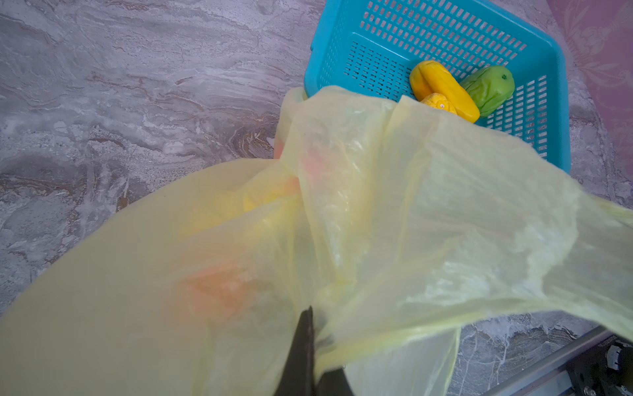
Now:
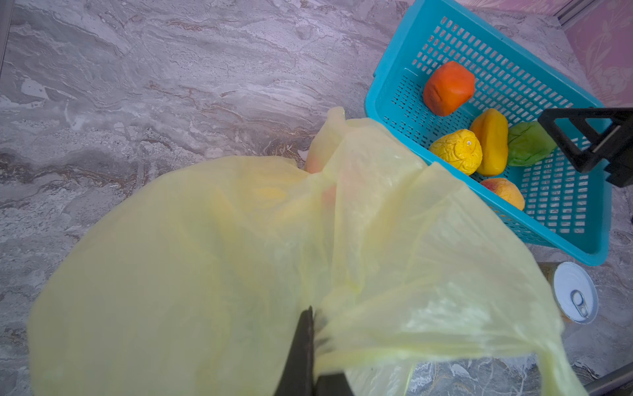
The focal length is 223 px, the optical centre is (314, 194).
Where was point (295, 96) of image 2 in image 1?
[260, 78]
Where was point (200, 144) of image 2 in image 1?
[157, 139]
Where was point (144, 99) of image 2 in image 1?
[87, 93]
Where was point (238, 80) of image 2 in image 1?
[195, 65]
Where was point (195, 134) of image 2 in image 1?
[150, 129]
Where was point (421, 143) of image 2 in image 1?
hidden
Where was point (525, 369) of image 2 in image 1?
[507, 338]
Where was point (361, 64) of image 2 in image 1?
hidden
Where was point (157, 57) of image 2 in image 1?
[98, 44]
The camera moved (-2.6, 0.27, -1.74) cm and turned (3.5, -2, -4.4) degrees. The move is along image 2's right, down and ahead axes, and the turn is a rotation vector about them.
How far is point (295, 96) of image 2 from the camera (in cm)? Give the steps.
Match in image 1: (260, 78)
Lens distortion: small, but non-square pixels can throw off triangulation
Estimated depth: about 36.3 cm
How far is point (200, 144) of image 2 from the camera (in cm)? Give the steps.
Match in image 1: (157, 139)
Lens distortion: small
Without the rotation = (157, 139) rotated by (-3.5, 2, 4.4) degrees = (174, 143)
Shift in x = 174 - 200 = -26 px
Pixels from centre = 174 - 314 = -140 px
Depth = (focal length * move right - pixels from centre * move ahead) / shift = (223 * (-2.6) - (-140) * (-1.74)) / (-26) = (-579.8 - 243.6) / (-26) = -823.4 / (-26) = 31.7 cm
